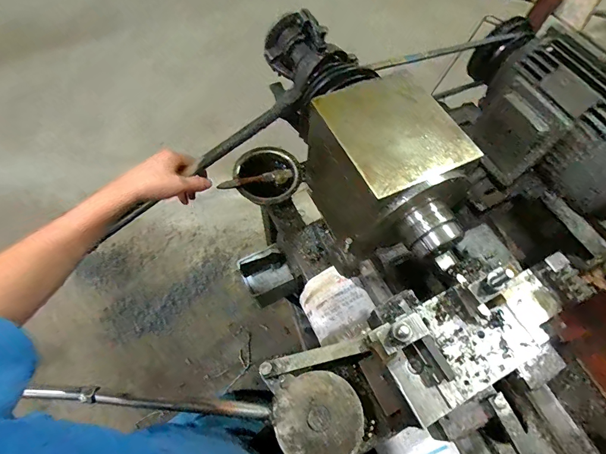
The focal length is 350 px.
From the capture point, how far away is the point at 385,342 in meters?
0.375

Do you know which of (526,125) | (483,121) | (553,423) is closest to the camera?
(553,423)

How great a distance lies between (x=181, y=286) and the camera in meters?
1.413

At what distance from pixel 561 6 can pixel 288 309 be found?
1.151 m

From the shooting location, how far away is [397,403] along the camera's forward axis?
1.368 ft

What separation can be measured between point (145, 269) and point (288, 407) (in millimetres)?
1208

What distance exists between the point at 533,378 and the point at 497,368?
0.094 meters

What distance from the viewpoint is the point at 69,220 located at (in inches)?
15.80

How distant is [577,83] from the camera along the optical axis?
52.6cm

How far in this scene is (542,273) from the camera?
48.2 centimetres

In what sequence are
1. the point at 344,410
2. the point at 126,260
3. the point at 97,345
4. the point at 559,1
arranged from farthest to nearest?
the point at 126,260
the point at 97,345
the point at 559,1
the point at 344,410

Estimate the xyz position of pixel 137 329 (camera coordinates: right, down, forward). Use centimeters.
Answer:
(-61.1, 37.9, 131.3)

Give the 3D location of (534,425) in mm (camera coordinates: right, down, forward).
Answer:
(314, 268, 460)

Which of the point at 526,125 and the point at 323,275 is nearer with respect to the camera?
the point at 526,125

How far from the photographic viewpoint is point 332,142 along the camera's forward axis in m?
0.456

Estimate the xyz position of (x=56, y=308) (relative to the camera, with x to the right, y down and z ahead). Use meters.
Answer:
(-0.885, 0.292, 1.287)

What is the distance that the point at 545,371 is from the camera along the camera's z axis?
1.474 feet

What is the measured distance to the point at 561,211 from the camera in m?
0.736

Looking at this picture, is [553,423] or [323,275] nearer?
[553,423]

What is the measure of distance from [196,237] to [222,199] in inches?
9.74

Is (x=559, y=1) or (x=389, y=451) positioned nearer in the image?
(x=389, y=451)

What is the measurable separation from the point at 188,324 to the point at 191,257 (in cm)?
27.5

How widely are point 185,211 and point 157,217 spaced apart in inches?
4.50
